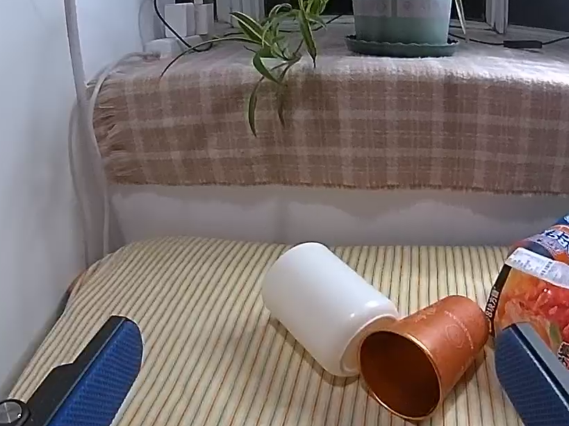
If I want a cropped picture showing the copper cup located at <410, 363> without the white cup located at <310, 291>, should I cut from the left or right side?
Left

Was the camera aimed too far left to have the copper cup located at <410, 363> centred?
Yes

